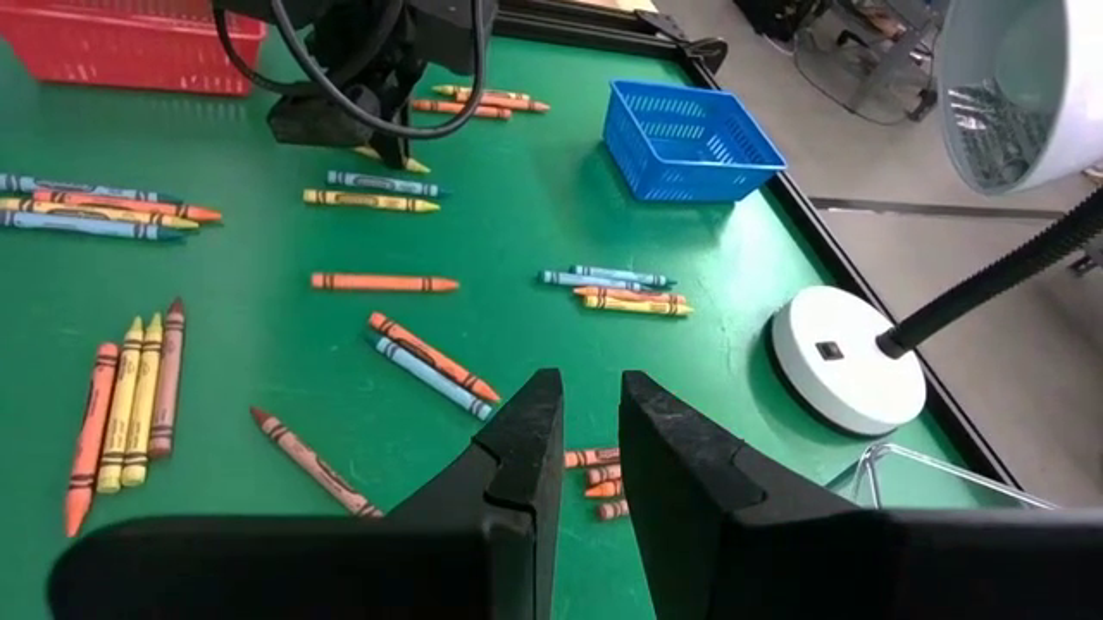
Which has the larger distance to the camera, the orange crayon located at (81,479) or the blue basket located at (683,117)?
blue basket
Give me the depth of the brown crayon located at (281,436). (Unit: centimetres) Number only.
28.1
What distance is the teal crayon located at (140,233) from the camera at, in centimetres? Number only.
32.2
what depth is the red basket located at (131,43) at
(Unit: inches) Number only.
14.2
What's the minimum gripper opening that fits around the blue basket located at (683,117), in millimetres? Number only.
165
